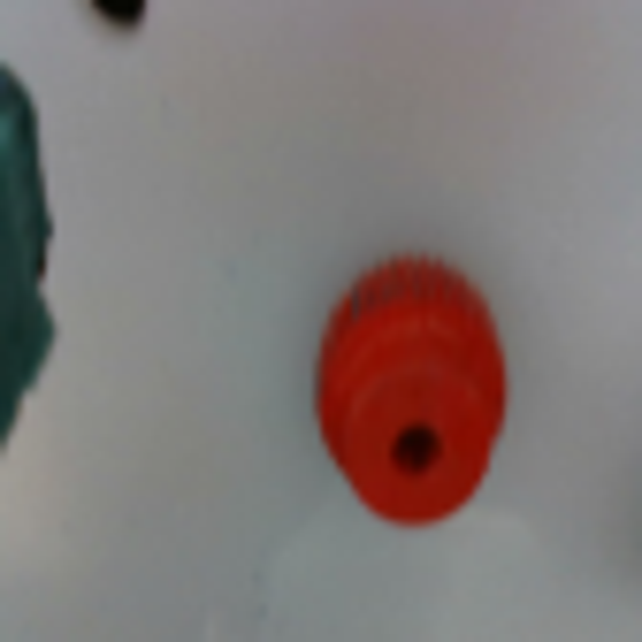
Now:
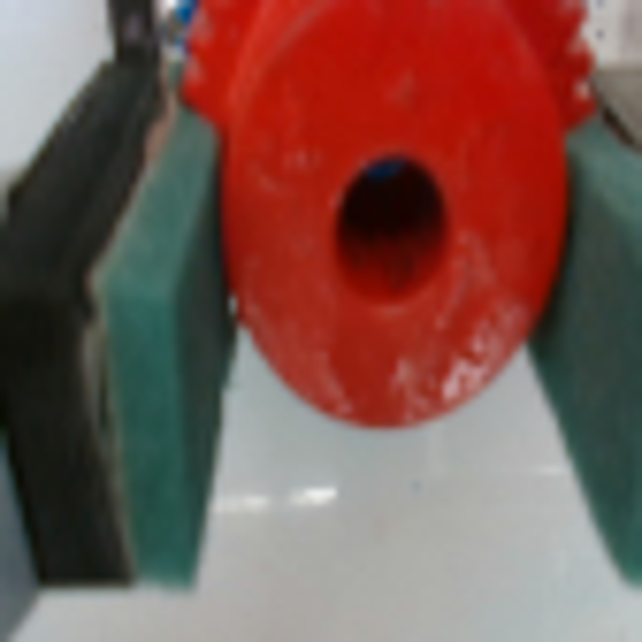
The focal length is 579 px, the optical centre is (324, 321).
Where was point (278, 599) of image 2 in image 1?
out of view
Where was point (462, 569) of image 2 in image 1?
out of view
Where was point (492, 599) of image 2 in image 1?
out of view
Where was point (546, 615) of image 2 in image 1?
out of view
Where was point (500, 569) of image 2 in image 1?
out of view
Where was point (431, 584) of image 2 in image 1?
out of view
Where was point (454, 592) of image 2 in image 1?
out of view
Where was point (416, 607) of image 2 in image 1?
out of view
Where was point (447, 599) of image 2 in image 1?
out of view
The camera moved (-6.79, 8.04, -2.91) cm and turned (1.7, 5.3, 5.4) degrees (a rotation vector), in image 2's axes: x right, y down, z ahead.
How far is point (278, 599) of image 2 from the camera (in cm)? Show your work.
In image 1: out of view, so can't triangulate
Estimated depth ~ 41.6 cm
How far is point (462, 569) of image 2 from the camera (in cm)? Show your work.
In image 1: out of view, so can't triangulate
Estimated depth ~ 40.9 cm
